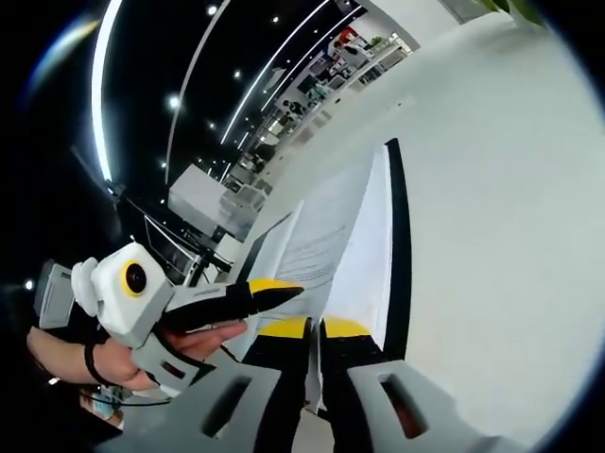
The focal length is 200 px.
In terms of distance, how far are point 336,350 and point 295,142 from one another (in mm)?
2940

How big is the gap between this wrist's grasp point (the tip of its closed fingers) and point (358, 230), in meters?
0.10

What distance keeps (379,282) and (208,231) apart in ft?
16.11

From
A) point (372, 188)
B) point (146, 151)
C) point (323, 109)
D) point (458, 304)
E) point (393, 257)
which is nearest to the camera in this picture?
point (458, 304)

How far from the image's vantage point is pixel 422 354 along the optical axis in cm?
8.3

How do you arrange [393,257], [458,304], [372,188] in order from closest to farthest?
[458,304], [393,257], [372,188]

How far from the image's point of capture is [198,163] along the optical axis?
442.0 cm

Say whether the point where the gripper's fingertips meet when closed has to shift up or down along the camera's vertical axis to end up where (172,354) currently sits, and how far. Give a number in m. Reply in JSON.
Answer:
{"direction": "down", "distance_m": 0.032}

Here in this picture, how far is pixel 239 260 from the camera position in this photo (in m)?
0.65

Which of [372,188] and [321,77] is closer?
[372,188]

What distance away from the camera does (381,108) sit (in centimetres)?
37.5

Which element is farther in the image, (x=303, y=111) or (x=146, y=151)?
(x=303, y=111)

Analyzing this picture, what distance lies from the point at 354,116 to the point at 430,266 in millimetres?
565

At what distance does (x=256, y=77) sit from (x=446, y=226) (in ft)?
17.73

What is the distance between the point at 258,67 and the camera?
3.44 meters

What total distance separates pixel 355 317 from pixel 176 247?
0.66 m

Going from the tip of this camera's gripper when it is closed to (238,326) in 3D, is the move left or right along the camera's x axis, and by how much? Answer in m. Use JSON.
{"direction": "left", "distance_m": 0.076}

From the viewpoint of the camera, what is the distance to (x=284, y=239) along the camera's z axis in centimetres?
35.0

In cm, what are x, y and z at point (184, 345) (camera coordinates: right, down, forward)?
(-12.4, 11.5, 14.5)

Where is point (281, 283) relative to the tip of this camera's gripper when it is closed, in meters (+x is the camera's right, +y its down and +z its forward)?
(-0.031, -0.013, 0.055)

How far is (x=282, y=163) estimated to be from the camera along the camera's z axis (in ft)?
8.73

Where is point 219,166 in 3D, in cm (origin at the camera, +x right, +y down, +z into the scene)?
(-237.4, -169.6, 469.1)

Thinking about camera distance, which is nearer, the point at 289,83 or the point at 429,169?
the point at 429,169

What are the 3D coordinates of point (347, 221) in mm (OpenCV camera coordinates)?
(41, -11, 217)

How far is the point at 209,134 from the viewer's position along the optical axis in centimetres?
408.6

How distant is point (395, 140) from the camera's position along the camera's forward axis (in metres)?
0.24

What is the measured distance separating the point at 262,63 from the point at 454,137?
523.5 cm
